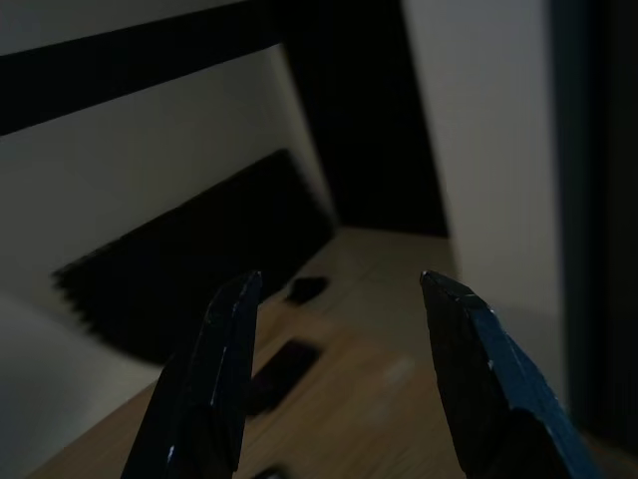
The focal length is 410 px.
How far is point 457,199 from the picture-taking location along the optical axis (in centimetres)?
57.1

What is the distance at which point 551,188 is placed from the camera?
0.49 m

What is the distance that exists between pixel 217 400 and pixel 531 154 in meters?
0.50

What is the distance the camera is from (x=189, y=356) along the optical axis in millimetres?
75

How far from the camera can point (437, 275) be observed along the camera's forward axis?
0.10m

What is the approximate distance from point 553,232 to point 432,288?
1.622ft

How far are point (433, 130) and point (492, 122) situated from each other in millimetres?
80

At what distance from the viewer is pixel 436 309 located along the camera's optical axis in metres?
0.10

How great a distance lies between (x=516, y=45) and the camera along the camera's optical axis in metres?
0.43

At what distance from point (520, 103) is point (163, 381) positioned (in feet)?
1.60

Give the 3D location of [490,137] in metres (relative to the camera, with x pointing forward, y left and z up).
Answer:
(0.490, -0.205, 0.122)

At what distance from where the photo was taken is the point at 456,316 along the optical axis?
0.09m

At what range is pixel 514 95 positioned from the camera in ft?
1.48

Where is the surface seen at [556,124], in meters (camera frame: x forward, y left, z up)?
(0.457, -0.266, 0.129)

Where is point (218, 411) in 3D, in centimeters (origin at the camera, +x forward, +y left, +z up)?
(6.9, 1.7, -2.9)

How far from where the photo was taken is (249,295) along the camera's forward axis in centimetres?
9.7

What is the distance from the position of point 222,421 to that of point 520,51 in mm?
480
